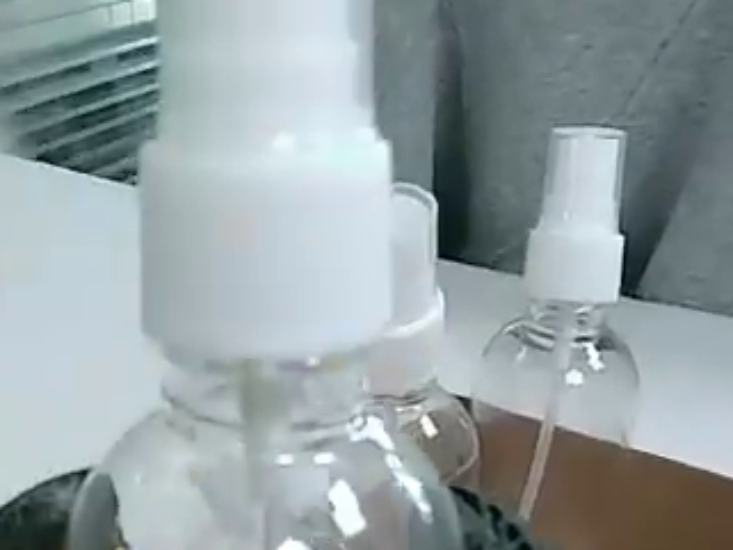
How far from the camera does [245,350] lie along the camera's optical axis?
3.48 inches

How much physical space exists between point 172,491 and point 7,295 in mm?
426

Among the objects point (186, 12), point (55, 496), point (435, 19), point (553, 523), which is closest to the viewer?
point (186, 12)

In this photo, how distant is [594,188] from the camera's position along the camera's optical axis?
9.73 inches

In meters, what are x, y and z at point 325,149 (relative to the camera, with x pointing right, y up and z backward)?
(-0.003, 0.010, -0.085)

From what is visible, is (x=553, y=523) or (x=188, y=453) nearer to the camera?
(x=188, y=453)

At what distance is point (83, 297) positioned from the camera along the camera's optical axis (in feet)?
1.623

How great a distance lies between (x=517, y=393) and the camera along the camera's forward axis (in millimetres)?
253

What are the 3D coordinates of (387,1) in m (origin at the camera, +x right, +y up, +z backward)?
(0.009, 0.131, -0.509)

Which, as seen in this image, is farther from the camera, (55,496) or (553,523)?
(553,523)

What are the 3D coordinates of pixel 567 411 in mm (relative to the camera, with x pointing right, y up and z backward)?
(48, -33, -251)

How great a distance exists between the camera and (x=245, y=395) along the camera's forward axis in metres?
0.094

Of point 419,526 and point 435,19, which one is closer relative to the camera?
point 419,526

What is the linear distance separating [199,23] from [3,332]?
412mm

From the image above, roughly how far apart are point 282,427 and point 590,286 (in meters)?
0.164

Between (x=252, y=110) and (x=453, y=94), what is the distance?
0.448 metres

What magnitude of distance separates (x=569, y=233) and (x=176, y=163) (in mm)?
175

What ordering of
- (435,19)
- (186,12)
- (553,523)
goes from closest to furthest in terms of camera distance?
(186,12) → (553,523) → (435,19)

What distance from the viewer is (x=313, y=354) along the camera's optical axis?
0.091m

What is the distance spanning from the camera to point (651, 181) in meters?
0.464

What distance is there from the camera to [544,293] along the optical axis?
0.253 m

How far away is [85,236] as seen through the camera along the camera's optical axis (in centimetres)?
56.3

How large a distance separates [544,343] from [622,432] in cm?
3.0
